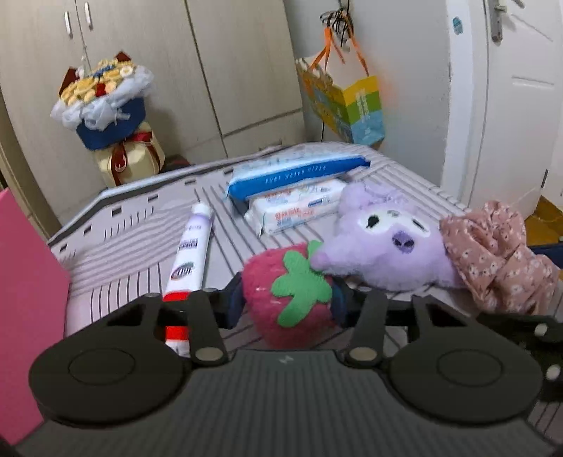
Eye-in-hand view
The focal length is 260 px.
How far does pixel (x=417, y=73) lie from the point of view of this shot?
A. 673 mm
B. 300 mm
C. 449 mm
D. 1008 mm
C. 449 mm
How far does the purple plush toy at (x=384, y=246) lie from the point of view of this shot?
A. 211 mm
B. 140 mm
B. 140 mm
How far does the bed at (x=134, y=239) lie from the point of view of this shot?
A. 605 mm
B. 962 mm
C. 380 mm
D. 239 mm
D. 239 mm
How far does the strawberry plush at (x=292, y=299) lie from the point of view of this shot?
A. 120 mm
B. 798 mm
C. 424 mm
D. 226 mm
A. 120 mm
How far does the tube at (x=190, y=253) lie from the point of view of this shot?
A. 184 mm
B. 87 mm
A. 184 mm
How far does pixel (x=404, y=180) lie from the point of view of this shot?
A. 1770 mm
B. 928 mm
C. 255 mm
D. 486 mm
C. 255 mm
